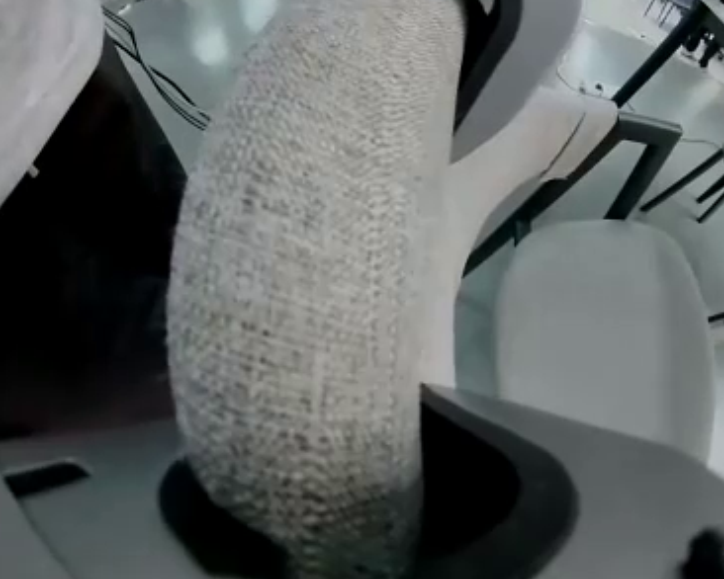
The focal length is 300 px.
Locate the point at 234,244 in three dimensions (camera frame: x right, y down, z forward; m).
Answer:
(-0.028, -0.009, 0.062)

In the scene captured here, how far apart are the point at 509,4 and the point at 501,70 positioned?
2.4 centimetres

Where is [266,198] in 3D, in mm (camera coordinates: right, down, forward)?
(-21, -20, 62)

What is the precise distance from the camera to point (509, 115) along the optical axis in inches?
4.11

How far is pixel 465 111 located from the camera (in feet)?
0.347

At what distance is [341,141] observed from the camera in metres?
0.067

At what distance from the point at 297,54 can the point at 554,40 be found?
90 mm

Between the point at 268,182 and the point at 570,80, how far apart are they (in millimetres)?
1851

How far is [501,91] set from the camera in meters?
0.094

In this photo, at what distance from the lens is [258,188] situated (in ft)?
0.203

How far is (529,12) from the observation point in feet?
0.213

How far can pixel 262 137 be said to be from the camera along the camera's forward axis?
0.205 ft

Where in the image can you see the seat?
(604,329)

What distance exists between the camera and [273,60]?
0.213 feet
